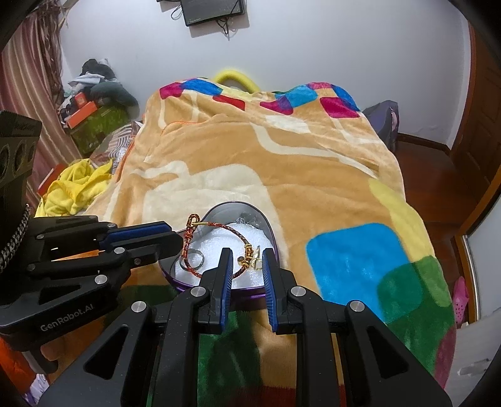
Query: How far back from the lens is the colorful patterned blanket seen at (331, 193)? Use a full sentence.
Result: The colorful patterned blanket seen at (331, 193) sits 8.1 inches from the camera.
